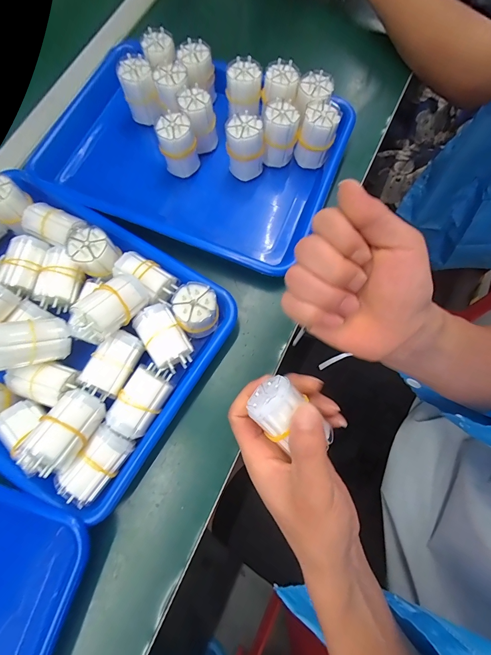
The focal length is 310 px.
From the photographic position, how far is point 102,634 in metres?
0.261

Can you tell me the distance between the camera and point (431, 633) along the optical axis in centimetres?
21.9

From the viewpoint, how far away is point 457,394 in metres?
0.301

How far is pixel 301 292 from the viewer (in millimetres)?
215

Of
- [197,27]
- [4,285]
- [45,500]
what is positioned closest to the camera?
[45,500]

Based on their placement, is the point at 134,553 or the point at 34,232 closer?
the point at 134,553

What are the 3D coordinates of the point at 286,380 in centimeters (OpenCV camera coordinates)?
(3.1, 3.9, 22.6)

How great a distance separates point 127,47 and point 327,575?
605 millimetres

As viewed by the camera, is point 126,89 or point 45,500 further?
point 126,89

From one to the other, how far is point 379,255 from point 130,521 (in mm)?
309

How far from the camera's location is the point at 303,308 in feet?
0.717

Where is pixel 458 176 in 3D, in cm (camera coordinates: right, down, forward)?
(37.9, -26.9, 54.5)

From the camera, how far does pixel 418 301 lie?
0.682 feet

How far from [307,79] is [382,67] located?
17.7cm

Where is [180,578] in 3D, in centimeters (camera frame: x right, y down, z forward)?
(-5.8, 22.2, 27.1)

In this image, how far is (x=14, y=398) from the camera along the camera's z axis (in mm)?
285

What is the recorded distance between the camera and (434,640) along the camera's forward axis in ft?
0.700

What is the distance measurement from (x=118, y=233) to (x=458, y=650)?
17.20 inches

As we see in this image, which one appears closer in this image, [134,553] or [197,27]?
[134,553]

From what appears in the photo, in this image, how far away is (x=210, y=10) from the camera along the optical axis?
55.0cm

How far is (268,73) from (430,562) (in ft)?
1.830

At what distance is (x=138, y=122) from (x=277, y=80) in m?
0.181

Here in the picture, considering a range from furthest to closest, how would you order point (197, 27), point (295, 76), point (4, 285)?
point (197, 27)
point (295, 76)
point (4, 285)
